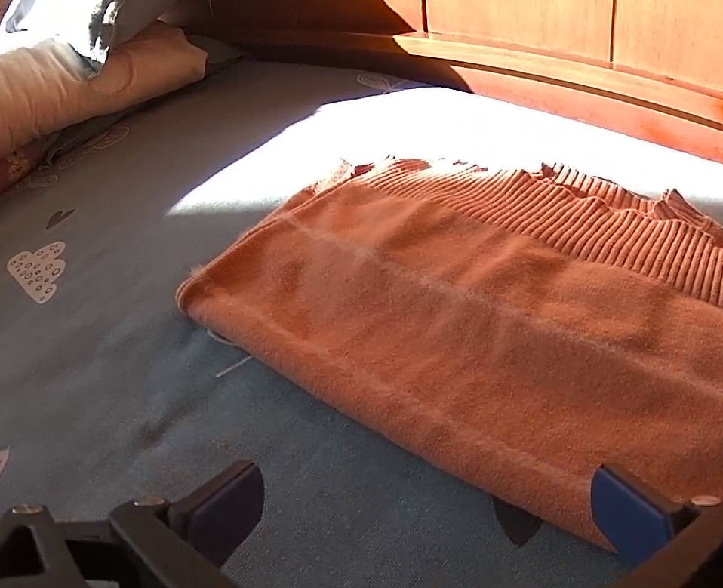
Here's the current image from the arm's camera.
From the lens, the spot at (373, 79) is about 0.76m away.
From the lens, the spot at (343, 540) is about 0.28m away.
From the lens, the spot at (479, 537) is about 0.27m away.
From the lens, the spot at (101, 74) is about 0.75m away.
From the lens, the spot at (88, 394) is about 0.39m away.
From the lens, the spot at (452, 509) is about 0.28m away.
